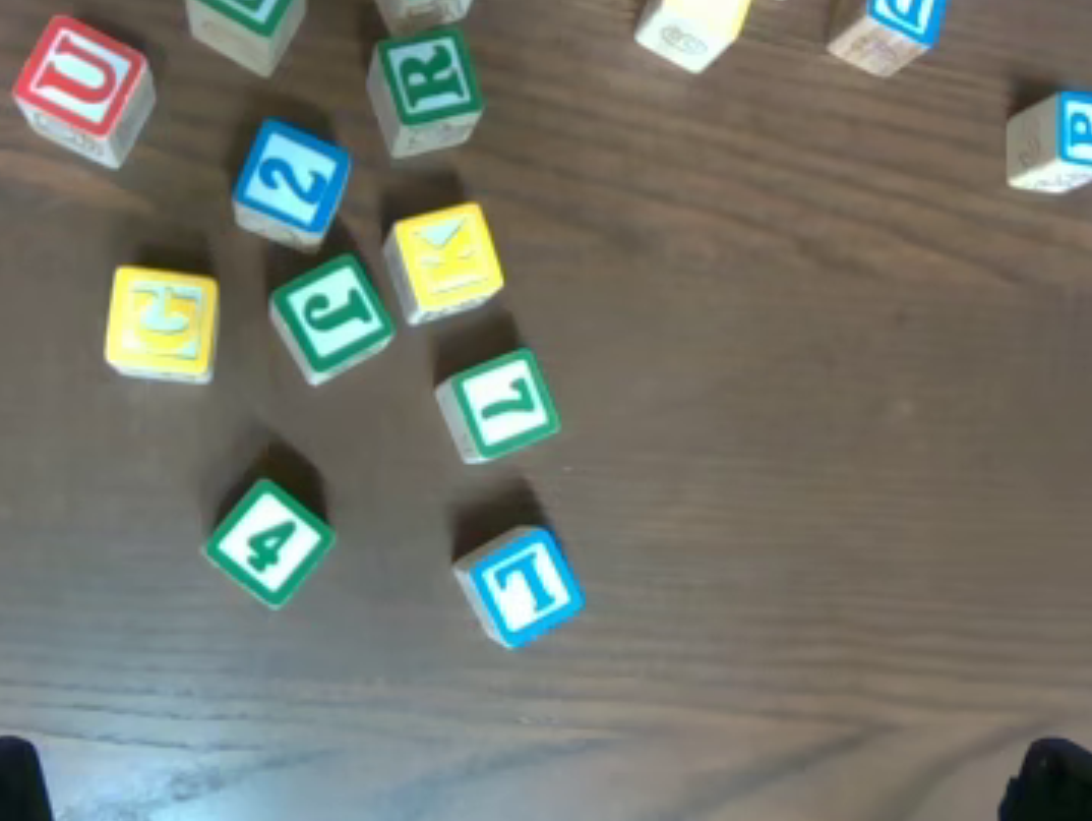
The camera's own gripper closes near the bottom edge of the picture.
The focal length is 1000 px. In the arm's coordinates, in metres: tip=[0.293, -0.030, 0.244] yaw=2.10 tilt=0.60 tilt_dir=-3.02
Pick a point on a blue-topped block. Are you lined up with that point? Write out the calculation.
Blue-topped block: at (291, 184)
Where the gripper would land if lowered straight down: (321, 607)
Offset right in the image ~ -0.015 m
Offset up in the image ~ 0.135 m
Image right, in the arm's axes = (cos(yaw), sin(yaw)) = (cos(2.10), sin(2.10)) = (-0.505, 0.863)
Image up, in the arm's axes = (-sin(yaw), cos(yaw)) = (-0.863, -0.505)
Move = offset right * image right + offset up * image up = -0.015 * (-0.505, 0.863) + 0.135 * (-0.863, -0.505) = (-0.109, -0.081) m
New position = tip + move = (0.293, -0.030) + (-0.109, -0.081) = (0.184, -0.111) m
Length of the move = sqrt((-0.109)**2 + (-0.081)**2) = 0.136 m
Lined up (within 0.02 m)? 0.136 >= 0.02, so no
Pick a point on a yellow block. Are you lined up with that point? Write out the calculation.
Yellow block: at (163, 318)
Where the gripper would land if lowered straight down: (321, 607)
Offset right in the image ~ -0.052 m
Offset up in the image ~ 0.089 m
Image right, in the arm's axes = (cos(yaw), sin(yaw)) = (cos(2.10), sin(2.10)) = (-0.505, 0.863)
Image up, in the arm's axes = (-sin(yaw), cos(yaw)) = (-0.863, -0.505)
Move = offset right * image right + offset up * image up = -0.052 * (-0.505, 0.863) + 0.089 * (-0.863, -0.505) = (-0.051, -0.090) m
New position = tip + move = (0.293, -0.030) + (-0.051, -0.090) = (0.242, -0.120) m
Length of the move = sqrt((-0.051)**2 + (-0.090)**2) = 0.103 m
Lined up (within 0.02 m)? 0.103 >= 0.02, so no
